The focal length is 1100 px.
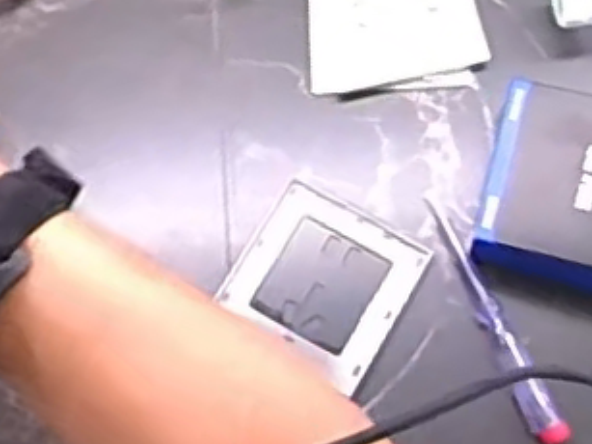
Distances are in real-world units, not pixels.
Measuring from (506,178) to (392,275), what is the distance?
0.078 meters

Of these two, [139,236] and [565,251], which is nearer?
[565,251]

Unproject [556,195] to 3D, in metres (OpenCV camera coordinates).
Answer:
(0.130, -0.013, 0.542)

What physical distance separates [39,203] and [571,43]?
1.118 ft

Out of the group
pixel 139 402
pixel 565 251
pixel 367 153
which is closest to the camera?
pixel 139 402

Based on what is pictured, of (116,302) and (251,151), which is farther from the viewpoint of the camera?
(251,151)

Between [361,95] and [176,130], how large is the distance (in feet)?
0.338

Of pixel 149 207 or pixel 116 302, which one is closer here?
pixel 116 302

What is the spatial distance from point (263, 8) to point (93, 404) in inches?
12.66

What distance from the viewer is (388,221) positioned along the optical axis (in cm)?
57.9

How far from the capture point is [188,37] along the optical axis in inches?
24.59

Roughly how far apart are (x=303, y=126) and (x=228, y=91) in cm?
4.9

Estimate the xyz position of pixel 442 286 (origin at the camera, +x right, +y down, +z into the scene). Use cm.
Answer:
(7.6, 3.3, 56.7)

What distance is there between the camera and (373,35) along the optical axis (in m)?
0.603

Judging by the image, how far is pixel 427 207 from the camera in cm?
58.2

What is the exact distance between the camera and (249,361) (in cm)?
36.4

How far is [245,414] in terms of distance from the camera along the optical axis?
1.150ft

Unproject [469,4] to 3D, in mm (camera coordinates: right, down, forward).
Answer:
(96, -120, 602)

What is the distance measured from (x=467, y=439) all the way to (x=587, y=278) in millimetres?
99

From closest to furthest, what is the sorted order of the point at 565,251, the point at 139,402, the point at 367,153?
1. the point at 139,402
2. the point at 565,251
3. the point at 367,153

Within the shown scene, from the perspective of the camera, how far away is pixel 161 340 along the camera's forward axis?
362mm

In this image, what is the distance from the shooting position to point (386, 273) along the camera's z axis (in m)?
0.571

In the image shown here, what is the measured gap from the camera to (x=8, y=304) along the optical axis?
0.359 meters
